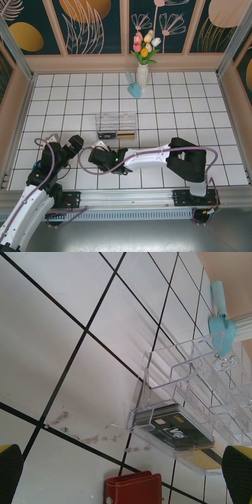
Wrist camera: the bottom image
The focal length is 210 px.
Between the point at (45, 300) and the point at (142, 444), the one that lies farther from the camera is the point at (142, 444).
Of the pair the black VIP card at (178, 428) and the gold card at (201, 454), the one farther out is the gold card.
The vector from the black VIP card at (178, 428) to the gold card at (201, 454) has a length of 7.6 cm.
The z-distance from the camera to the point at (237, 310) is 62.3 cm.
